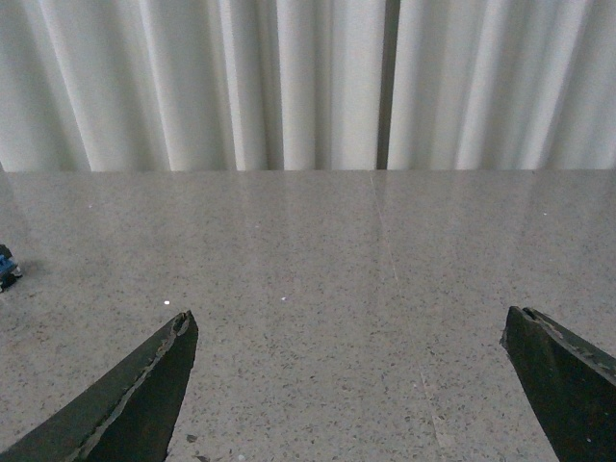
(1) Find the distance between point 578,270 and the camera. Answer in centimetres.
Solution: 38.6
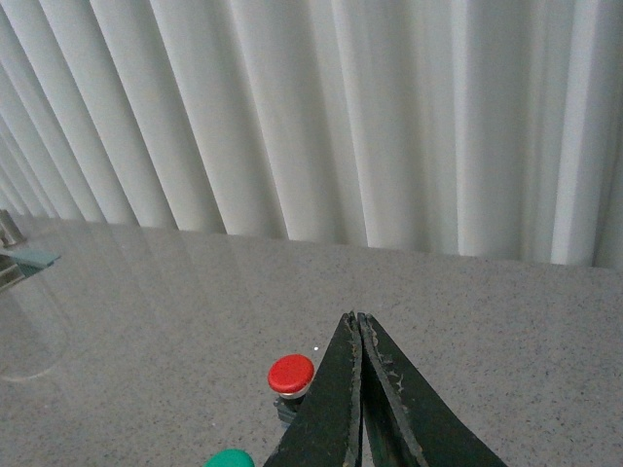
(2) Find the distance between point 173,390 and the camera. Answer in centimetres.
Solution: 42.2
